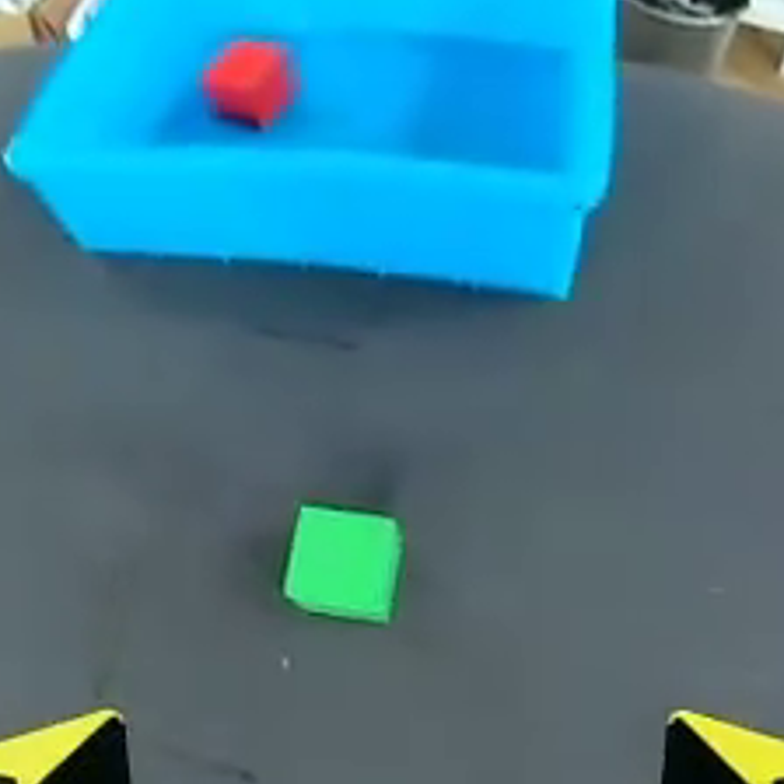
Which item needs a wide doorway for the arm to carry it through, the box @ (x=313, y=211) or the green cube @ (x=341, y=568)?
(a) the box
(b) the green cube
a
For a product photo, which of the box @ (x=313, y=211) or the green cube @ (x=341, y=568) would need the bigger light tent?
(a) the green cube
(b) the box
b
